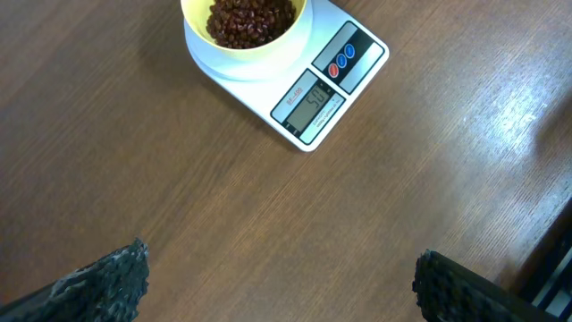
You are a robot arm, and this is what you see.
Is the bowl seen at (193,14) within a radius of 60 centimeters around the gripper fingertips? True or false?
true
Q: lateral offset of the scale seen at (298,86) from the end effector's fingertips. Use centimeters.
right: 1.4 centimeters
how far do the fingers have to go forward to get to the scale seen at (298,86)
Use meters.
0.252 meters
